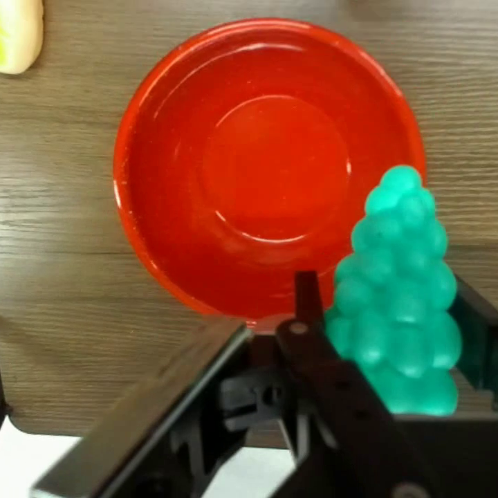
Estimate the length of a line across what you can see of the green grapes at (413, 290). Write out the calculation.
Real span ≈ 3.6 cm
Opposite edges: (335, 290), (456, 290)
Span in the image = 456 - 335 = 121 px
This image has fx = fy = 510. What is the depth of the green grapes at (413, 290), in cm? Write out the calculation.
Distance = focal length * real span / span in the image = 510 * 3.6 / 121 = 15.2 cm
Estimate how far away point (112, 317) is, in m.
0.35
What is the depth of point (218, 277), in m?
0.29
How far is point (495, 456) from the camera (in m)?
0.09
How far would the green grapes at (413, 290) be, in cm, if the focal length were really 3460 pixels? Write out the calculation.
Distance = focal length * real span / span in the image = 3460 * 3.6 / 121 = 102.9 cm
